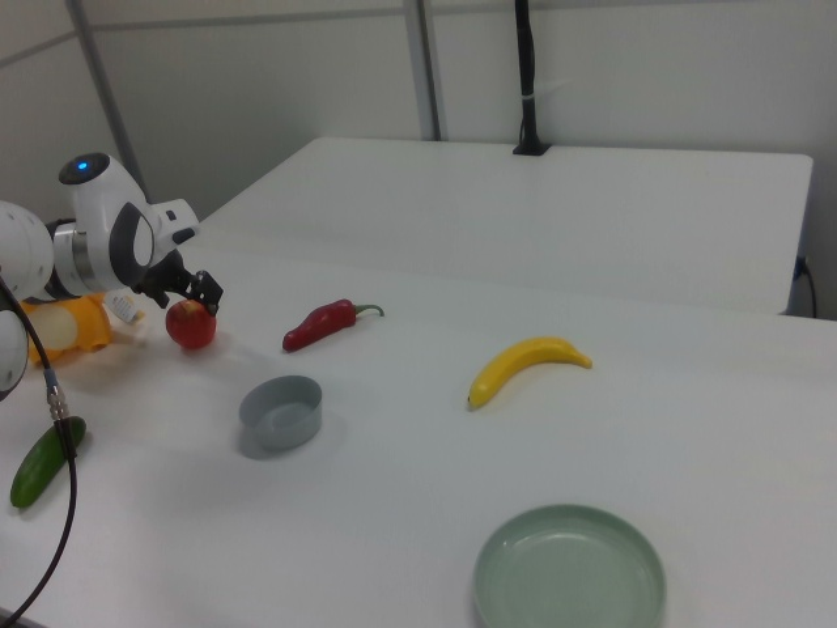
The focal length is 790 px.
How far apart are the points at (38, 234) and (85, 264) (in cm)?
20.9
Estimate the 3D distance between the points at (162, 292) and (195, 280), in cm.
12.6
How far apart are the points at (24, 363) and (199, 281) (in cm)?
54.8
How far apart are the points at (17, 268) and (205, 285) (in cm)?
46.8
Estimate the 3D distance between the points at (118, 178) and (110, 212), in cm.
5.1
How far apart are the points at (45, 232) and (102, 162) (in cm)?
24.5
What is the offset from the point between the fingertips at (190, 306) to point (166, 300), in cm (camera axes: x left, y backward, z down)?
4.2, -0.8, -1.1
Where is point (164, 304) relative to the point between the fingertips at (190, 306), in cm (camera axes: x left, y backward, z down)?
4.4, -0.2, -0.4
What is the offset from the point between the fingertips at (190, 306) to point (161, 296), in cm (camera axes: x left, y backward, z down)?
4.6, 0.8, -1.7
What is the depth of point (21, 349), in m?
0.68
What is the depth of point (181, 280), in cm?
122.8
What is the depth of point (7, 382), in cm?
66.5
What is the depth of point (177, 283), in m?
1.24
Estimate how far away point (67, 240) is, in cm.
101.4
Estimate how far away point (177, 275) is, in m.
1.22
